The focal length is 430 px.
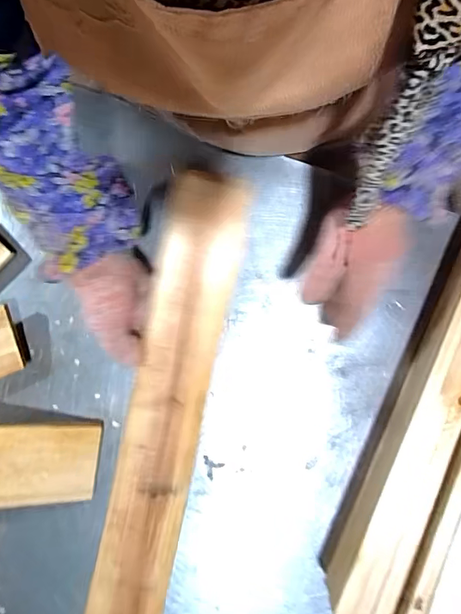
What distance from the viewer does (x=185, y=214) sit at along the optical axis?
43.1 centimetres

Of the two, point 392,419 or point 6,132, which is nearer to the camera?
point 6,132

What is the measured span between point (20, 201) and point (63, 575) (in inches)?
16.42

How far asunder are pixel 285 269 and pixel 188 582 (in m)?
0.36

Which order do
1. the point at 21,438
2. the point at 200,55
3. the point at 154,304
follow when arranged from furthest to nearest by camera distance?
the point at 21,438, the point at 154,304, the point at 200,55

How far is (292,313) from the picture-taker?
0.54 m

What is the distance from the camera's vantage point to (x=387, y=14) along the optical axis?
0.19 meters

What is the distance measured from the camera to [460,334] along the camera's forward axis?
45.4cm

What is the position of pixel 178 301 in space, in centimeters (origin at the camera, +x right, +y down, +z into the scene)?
(-5.5, -1.1, 45.3)

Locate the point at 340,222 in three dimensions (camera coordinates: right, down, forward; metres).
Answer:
(0.102, -0.081, 0.387)

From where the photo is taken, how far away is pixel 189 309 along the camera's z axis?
458mm

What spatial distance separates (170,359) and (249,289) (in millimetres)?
142

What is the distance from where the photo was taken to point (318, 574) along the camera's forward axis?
1.741ft

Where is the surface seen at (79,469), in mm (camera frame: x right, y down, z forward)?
(-170, 173, 526)

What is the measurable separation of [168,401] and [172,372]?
0.03m

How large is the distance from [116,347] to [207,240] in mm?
138

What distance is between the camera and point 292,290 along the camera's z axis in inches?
21.53

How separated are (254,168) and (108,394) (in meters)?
0.34

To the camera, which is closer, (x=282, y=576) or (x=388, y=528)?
(x=388, y=528)

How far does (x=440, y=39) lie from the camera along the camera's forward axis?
0.18m

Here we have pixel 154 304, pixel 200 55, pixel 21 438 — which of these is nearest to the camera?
pixel 200 55

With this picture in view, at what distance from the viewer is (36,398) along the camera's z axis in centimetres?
55.4

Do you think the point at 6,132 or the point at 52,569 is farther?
the point at 52,569
